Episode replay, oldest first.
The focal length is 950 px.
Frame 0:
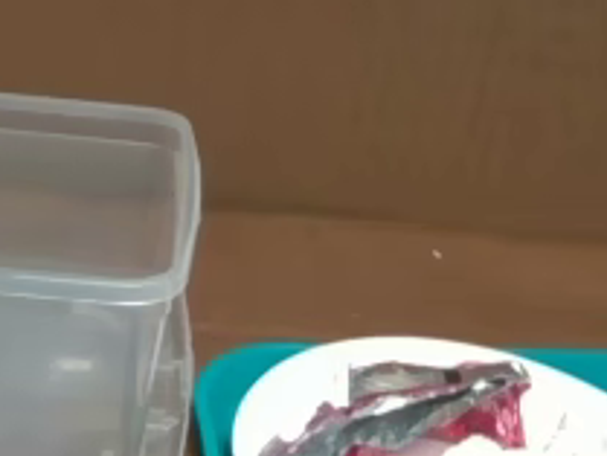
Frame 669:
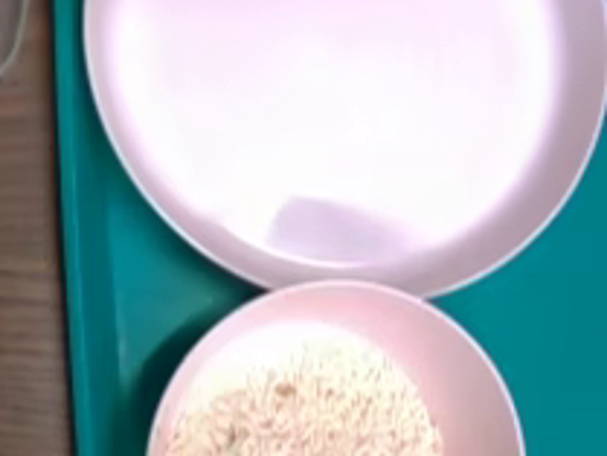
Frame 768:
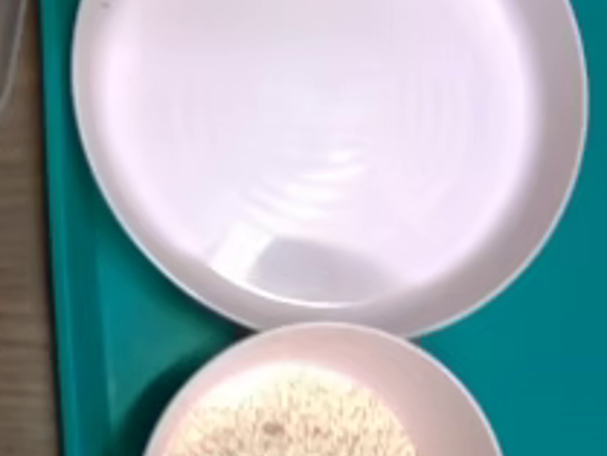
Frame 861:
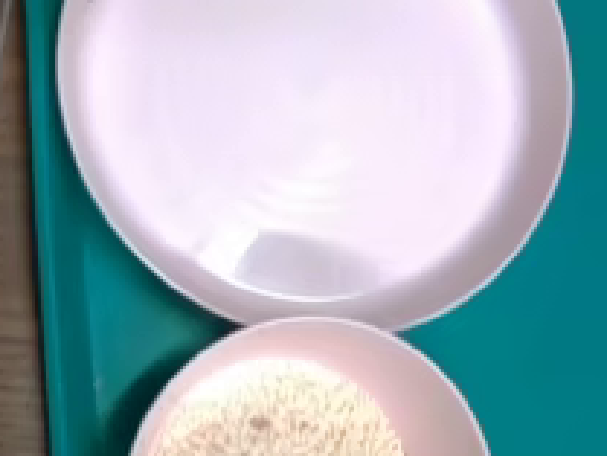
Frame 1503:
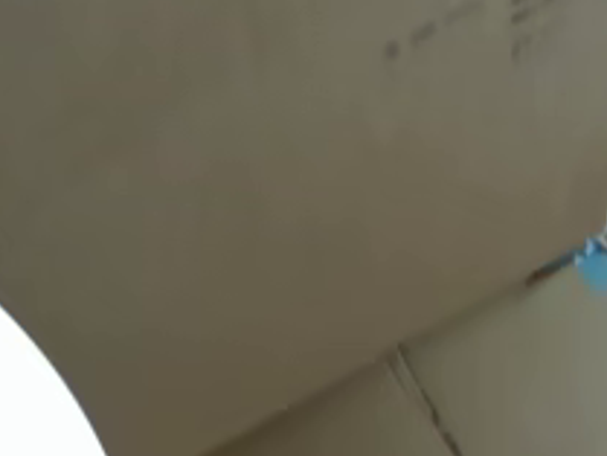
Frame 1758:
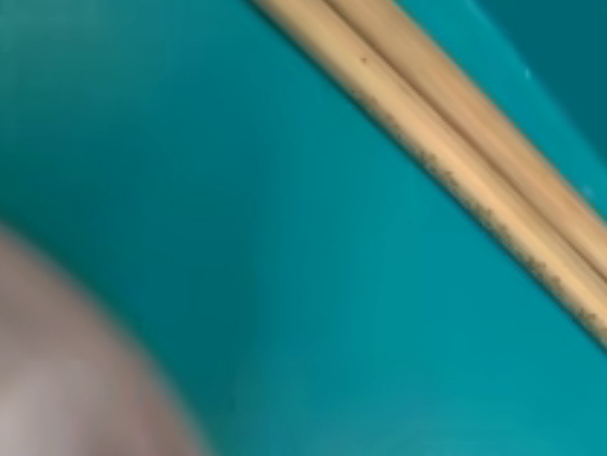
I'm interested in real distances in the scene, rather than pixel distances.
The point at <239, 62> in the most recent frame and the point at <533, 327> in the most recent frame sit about 6.6 cm from each other.
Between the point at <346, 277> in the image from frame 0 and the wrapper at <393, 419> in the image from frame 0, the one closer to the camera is the wrapper at <393, 419> in the image from frame 0.
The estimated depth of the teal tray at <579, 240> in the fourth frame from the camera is 39.0 cm.
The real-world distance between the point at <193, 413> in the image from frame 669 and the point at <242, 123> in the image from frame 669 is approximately 10.4 cm.
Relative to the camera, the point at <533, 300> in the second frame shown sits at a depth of 37.0 cm.
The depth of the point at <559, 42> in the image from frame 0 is 60.4 cm.
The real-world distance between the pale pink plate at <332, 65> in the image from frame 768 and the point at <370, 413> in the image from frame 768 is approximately 12.9 cm.
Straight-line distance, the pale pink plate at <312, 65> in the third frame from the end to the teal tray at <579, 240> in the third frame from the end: 12.5 cm.
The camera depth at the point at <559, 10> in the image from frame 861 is 37.3 cm.
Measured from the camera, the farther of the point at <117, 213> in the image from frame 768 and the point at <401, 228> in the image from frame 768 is the point at <401, 228> in the image from frame 768.
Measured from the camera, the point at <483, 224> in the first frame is 65.1 cm away.
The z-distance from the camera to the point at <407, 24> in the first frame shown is 59.0 cm.
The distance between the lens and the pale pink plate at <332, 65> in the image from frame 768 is 36.4 cm.
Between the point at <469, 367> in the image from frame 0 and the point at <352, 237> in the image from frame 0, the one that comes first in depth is the point at <469, 367> in the image from frame 0.
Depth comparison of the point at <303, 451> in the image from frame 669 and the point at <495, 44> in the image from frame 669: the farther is the point at <495, 44> in the image from frame 669.
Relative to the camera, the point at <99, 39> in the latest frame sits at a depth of 14.3 cm.
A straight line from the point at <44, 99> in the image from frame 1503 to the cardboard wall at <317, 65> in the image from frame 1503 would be 20.4 cm long.
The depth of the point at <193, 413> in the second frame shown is 31.6 cm.
